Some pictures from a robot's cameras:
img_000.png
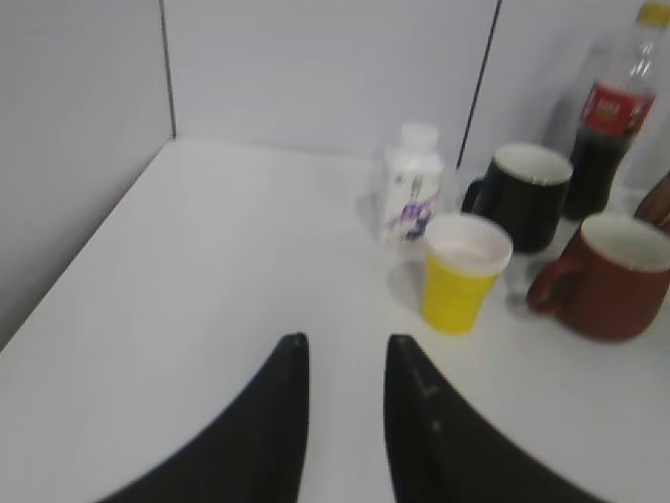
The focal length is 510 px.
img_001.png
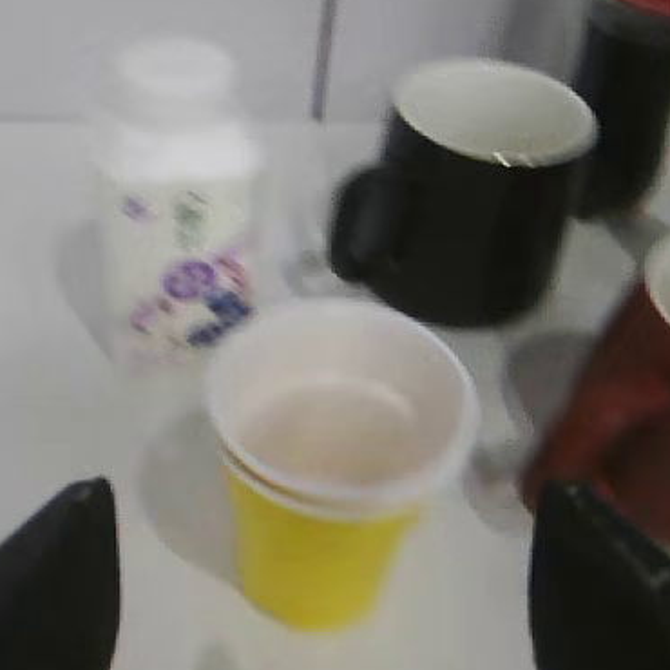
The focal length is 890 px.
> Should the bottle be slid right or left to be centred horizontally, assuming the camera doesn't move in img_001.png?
Right.
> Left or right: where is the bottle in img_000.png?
Right.
